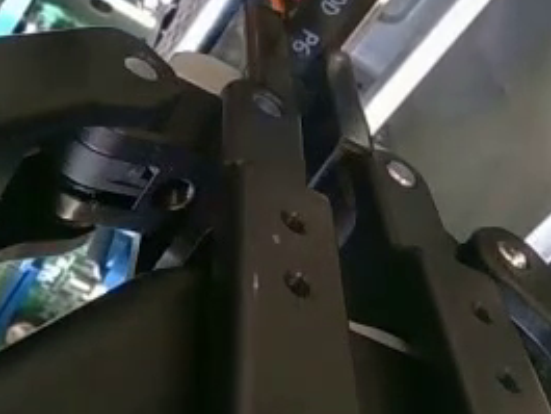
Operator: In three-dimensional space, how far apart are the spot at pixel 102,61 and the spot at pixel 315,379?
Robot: ~0.050 meters.
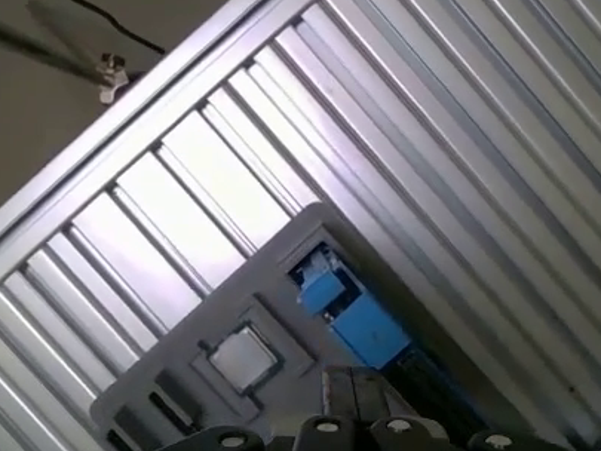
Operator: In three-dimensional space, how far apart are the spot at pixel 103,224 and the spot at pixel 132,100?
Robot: ~0.082 meters.
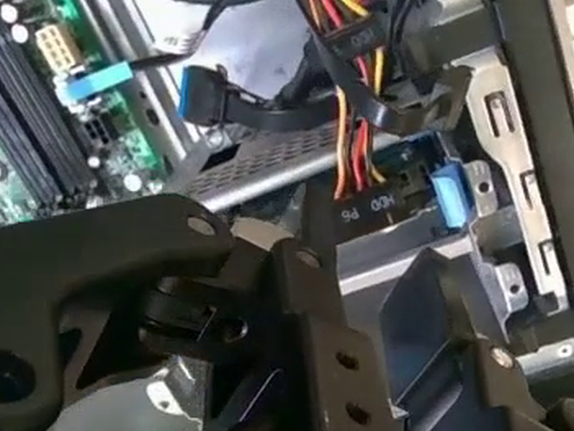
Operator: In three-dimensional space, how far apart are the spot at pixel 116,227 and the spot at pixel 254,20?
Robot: ~0.250 meters.
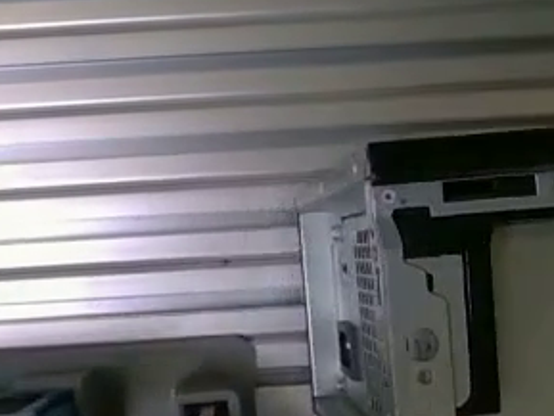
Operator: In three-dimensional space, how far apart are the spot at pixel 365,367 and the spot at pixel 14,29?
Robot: ~0.236 meters.
